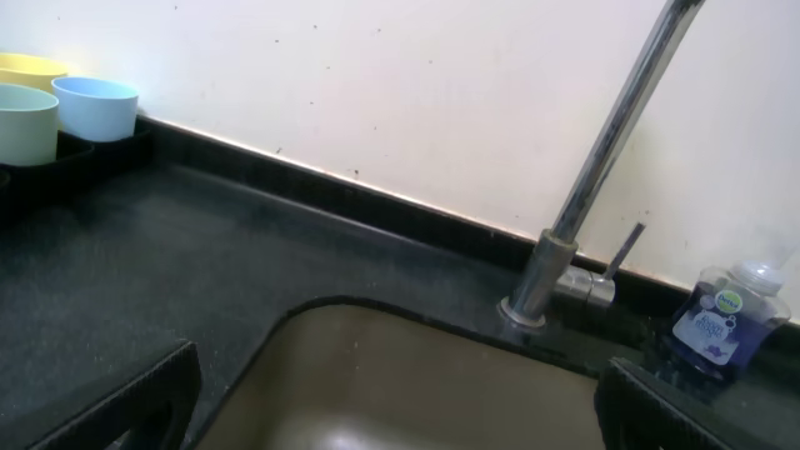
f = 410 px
Prompt: The soap bottle near (x=734, y=310): how long?
A: 7 cm B: 14 cm C: 25 cm
Response: B

Prompt: Can you tell how far the soap bottle near (x=734, y=310) is from the camera?
A: 44 cm B: 211 cm C: 97 cm
Response: A

Prompt: Checking: how far is the blue cup near (x=95, y=100) from the faucet near (x=551, y=276)?
A: 33 cm B: 51 cm
Response: B

